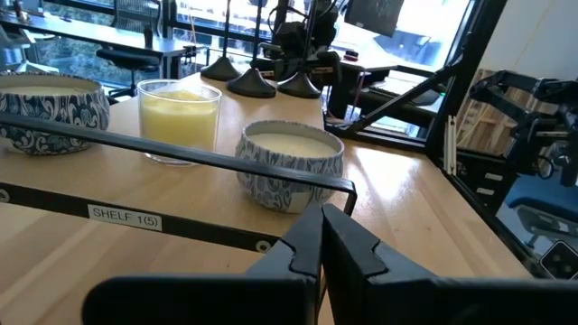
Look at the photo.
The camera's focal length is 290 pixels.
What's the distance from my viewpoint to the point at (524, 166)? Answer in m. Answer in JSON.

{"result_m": 0.765}

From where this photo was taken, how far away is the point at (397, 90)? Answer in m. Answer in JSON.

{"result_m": 1.086}

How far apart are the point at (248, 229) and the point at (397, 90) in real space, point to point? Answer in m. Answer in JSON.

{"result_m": 1.081}

